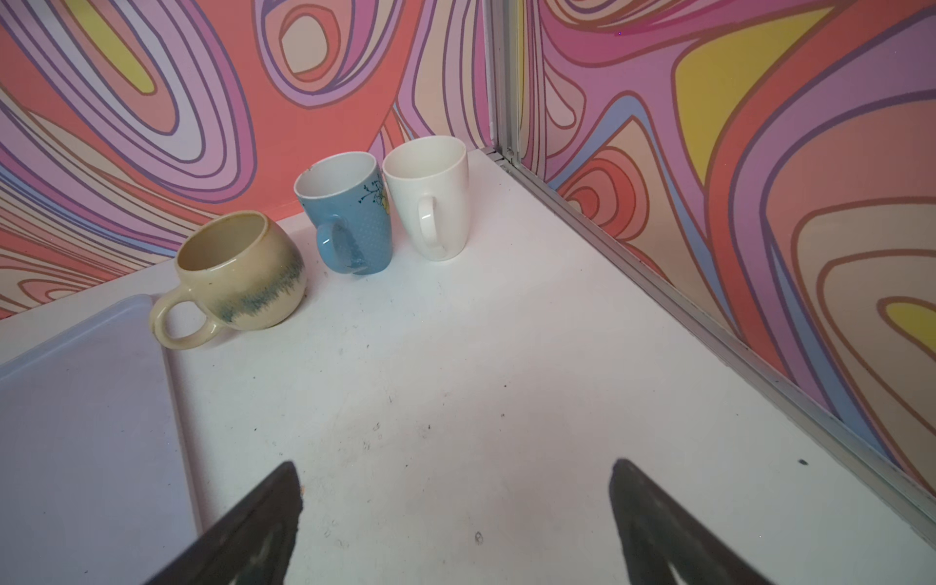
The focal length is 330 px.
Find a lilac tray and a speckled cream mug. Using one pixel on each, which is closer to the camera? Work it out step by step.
Lilac tray: pixel (99, 518), depth ≈ 23.6 cm
Speckled cream mug: pixel (238, 261), depth ≈ 27.8 cm
Depths: 23.6 < 27.8
Closer to the camera: lilac tray
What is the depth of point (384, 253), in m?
0.35
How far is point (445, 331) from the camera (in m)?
0.30
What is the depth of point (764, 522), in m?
0.18
